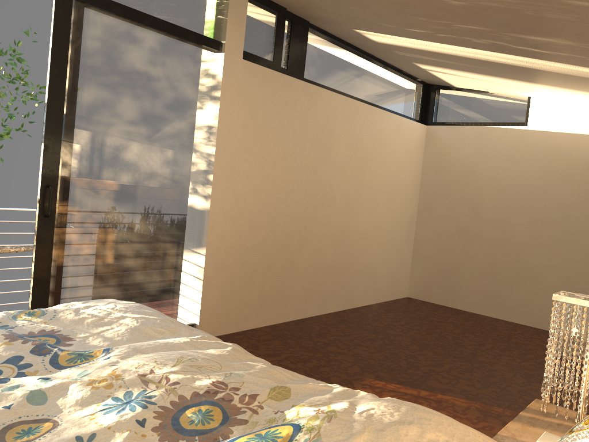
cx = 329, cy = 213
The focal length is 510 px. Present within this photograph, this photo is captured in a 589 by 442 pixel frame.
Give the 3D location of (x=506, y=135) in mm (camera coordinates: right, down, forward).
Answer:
(1817, -801, 5234)

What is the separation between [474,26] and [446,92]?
259 cm

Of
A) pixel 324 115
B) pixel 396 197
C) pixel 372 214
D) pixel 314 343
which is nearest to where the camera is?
pixel 314 343

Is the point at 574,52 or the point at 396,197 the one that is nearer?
the point at 574,52

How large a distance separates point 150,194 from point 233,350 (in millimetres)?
1856

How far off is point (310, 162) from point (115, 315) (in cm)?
266

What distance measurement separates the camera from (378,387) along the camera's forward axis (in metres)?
3.00

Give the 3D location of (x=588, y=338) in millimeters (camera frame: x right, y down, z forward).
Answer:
(828, 399, 1628)

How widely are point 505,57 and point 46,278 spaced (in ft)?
11.1

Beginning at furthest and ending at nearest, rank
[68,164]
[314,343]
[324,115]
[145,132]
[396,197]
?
1. [396,197]
2. [324,115]
3. [314,343]
4. [145,132]
5. [68,164]

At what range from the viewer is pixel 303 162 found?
13.8 ft

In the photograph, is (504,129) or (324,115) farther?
(504,129)

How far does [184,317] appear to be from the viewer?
11.3ft

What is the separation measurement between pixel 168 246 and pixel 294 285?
1.29 m

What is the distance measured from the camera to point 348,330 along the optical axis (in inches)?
164

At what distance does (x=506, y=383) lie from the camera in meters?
3.31

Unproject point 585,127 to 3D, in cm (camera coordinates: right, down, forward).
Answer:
(240, -81, 478)

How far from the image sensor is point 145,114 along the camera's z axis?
10.0 feet

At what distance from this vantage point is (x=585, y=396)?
5.37ft

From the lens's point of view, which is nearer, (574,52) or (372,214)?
(574,52)

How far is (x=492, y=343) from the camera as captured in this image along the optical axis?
13.9ft

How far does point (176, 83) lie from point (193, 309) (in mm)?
1514

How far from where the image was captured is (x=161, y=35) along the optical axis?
309cm
